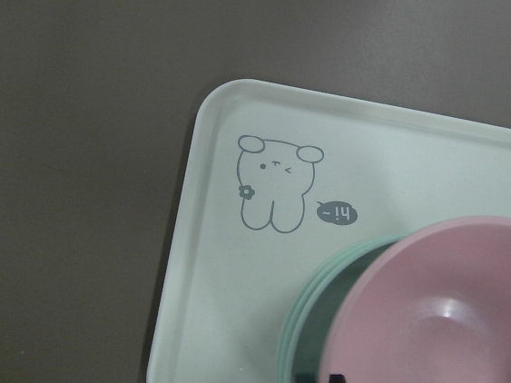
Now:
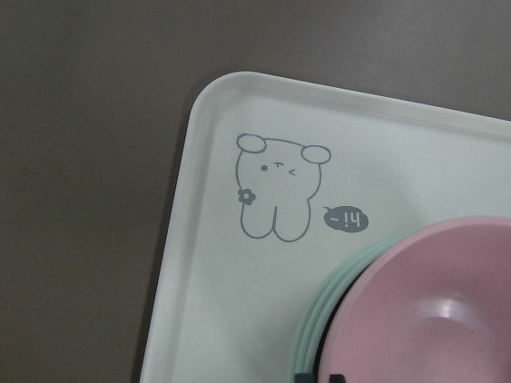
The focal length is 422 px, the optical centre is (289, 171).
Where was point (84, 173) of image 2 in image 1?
[101, 170]
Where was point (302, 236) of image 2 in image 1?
[297, 228]
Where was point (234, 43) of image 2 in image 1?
[236, 52]
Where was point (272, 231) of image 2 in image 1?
[269, 223]
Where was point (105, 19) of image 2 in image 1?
[120, 31]
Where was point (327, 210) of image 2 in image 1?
[319, 204]
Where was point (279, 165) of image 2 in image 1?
[276, 164]
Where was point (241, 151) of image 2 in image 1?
[242, 150]
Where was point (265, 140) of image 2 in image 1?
[264, 141]
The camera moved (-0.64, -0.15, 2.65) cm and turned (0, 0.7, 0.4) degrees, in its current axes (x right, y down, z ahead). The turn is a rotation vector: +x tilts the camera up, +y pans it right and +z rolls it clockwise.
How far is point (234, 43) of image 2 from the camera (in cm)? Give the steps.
Match in image 1: (236, 52)
Lens distortion: small
With the camera's turn undone = (236, 52) rotated by (0, -0.7, -0.4) degrees = (230, 52)
Shift in y = 52 − 43 = 9 px, too small to triangulate
Depth ≈ 27.5 cm
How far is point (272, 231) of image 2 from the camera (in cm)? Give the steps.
Match in image 1: (269, 223)
Lens distortion: small
With the camera's turn undone = (269, 223) rotated by (0, -0.7, -0.4) degrees = (264, 223)
Shift in x = 264 − 272 = -8 px, too small to triangulate
Depth ≈ 25.4 cm
